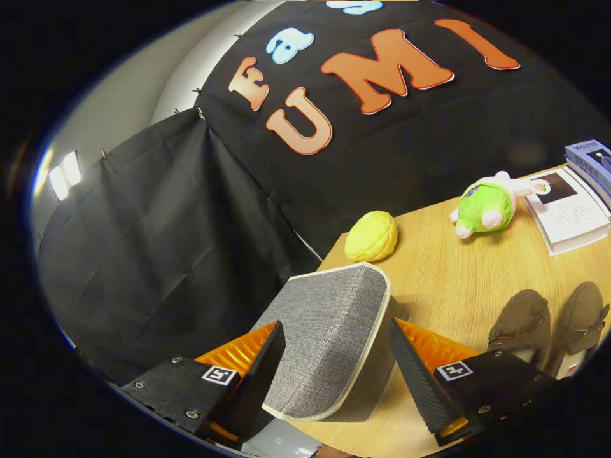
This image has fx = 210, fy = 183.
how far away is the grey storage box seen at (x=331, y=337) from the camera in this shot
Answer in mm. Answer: 192
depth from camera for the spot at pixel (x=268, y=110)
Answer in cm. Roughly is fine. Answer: 82
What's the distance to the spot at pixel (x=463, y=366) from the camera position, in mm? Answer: 52
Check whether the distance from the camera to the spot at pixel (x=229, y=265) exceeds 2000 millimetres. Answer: no
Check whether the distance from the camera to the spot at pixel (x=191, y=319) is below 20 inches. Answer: no
